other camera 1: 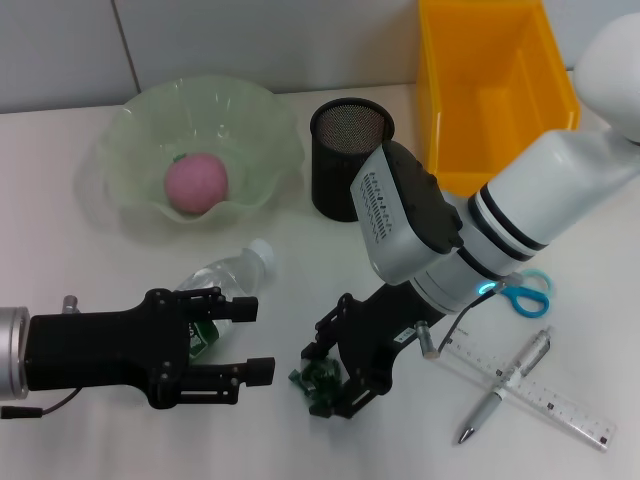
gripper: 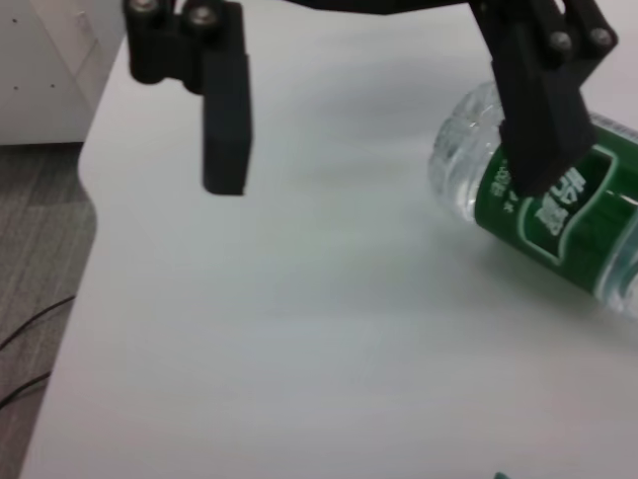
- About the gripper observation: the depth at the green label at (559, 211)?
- 21.2 centimeters.
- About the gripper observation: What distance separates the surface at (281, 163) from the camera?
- 31.9 centimeters.
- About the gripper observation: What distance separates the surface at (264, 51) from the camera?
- 38.6 centimeters.
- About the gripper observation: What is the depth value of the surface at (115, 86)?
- 38.6 centimeters.
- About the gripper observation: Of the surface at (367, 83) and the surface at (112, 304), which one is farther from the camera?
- The surface at (367, 83).
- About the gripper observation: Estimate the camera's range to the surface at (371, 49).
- 37.0 centimeters.
